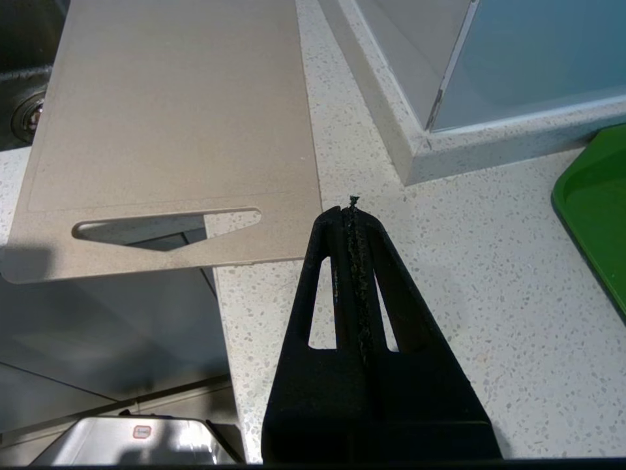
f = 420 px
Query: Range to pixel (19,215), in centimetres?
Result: 33.3 cm
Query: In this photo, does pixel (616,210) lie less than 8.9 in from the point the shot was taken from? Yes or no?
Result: No
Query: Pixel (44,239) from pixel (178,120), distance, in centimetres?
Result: 15.1 cm
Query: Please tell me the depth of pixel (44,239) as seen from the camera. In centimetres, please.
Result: 32.4 cm
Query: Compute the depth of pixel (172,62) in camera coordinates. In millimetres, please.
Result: 418 mm
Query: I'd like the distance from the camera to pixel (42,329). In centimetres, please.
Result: 50.9 cm
